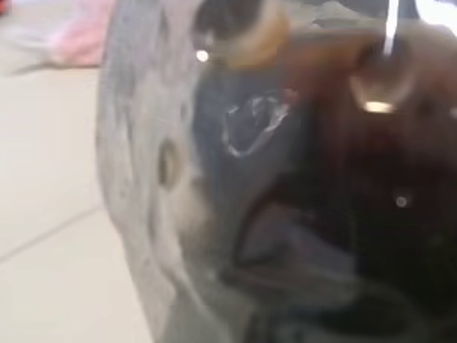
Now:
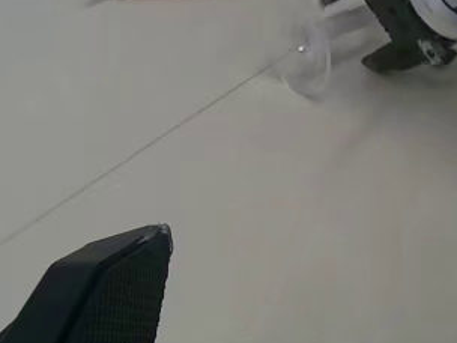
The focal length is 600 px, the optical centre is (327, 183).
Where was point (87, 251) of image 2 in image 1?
on the gripper
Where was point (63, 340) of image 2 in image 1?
on the gripper
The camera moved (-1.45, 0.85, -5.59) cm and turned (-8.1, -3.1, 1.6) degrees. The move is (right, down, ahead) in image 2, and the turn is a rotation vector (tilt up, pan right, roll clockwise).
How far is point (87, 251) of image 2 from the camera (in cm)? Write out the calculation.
Same point in image 1: it moves with the camera, so can't triangulate
Estimated depth ≈ 8.6 cm
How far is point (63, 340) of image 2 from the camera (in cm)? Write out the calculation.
Same point in image 1: it moves with the camera, so can't triangulate
Estimated depth ≈ 6.5 cm
